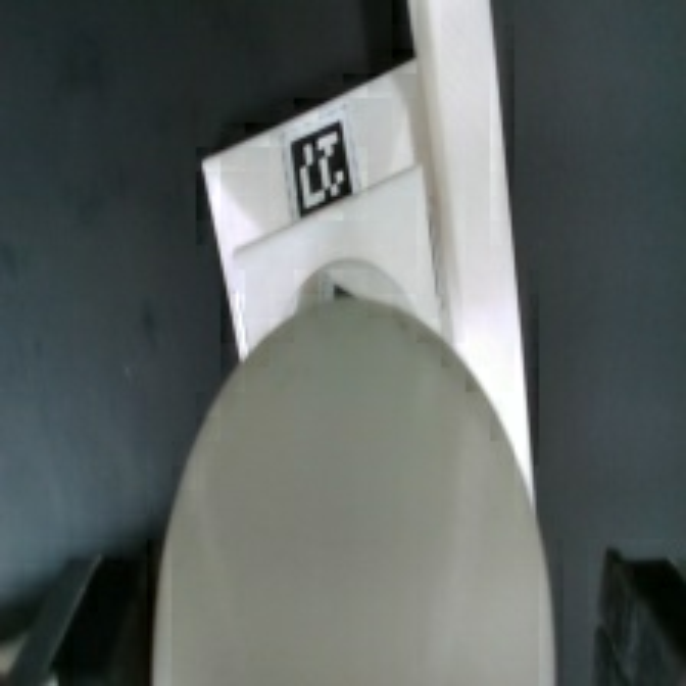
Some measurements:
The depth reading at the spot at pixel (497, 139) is 170 mm.
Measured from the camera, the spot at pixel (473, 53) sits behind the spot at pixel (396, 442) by 91 mm.
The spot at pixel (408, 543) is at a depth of 73 mm.
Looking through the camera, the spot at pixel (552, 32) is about 196 mm away.
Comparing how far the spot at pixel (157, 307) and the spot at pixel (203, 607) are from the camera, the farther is the spot at pixel (157, 307).
